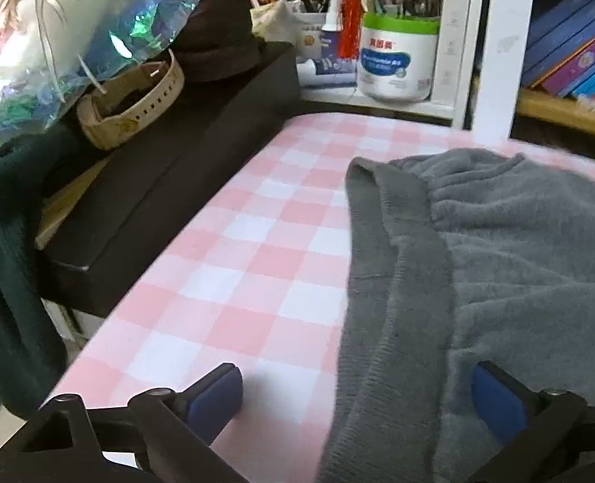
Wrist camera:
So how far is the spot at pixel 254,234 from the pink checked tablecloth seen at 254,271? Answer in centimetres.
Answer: 3.4 centimetres
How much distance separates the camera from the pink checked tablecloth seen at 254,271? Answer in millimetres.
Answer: 220 millimetres
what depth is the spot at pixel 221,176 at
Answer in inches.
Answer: 12.3 inches
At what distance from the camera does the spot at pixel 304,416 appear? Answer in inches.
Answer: 5.9 inches
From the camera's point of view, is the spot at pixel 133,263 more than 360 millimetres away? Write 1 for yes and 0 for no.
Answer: 0
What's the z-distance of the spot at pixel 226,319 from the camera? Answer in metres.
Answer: 0.191 metres
